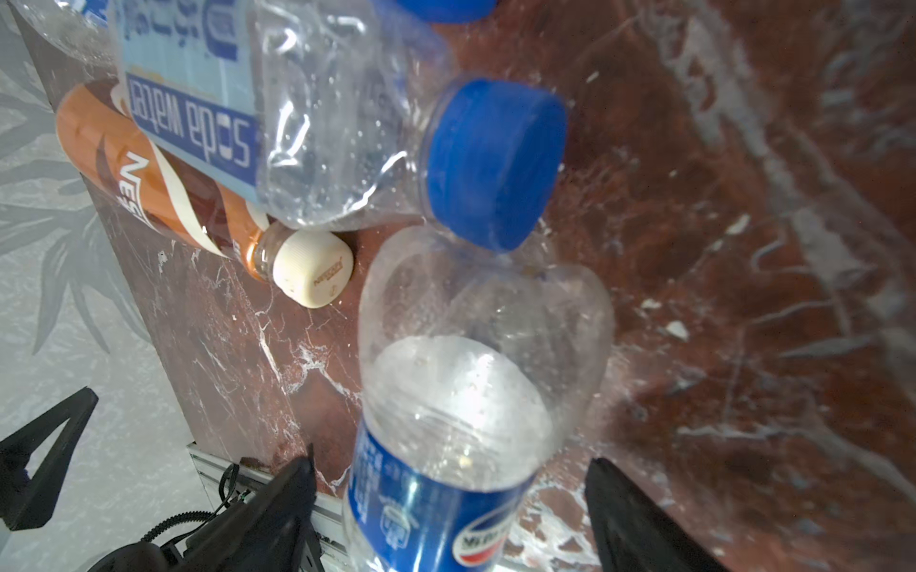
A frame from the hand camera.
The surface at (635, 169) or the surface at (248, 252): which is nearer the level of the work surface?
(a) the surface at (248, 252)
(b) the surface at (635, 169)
(b) the surface at (635, 169)
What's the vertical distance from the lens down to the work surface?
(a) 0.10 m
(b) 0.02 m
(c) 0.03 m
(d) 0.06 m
(a) 0.10 m
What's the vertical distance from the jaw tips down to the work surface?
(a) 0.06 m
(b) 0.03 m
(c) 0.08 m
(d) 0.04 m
(d) 0.04 m
